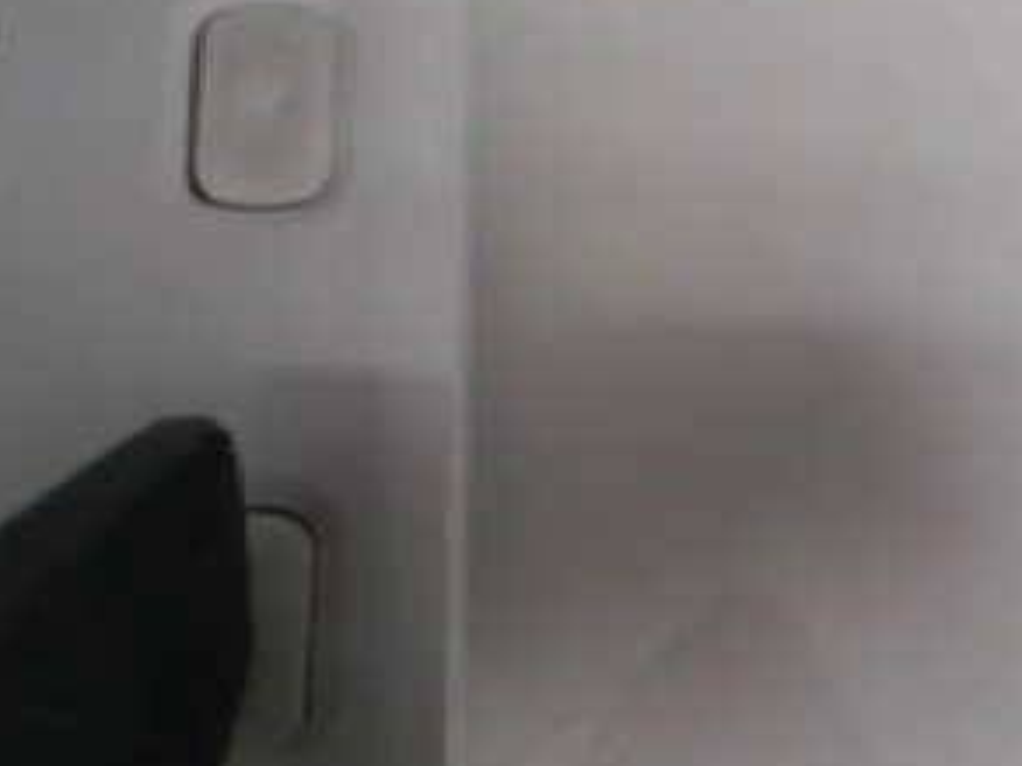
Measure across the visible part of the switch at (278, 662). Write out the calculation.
Physical size ≈ 1.6 cm
Opposite edges: (276, 751), (284, 509)
Size in pixels = sqrt((284 - 276)^2 + (751 - 509)^2) = 242 px
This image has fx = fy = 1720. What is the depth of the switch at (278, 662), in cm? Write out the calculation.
Depth = focal length * physical size / size in pixels = 1720 * 1.6 / 242 = 11.4 cm
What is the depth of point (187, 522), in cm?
10.8
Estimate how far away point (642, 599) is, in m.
0.153
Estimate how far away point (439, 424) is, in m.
0.130
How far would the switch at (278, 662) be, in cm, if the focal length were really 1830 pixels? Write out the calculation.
Depth = focal length * physical size / size in pixels = 1830 * 1.6 / 242 = 12.1 cm
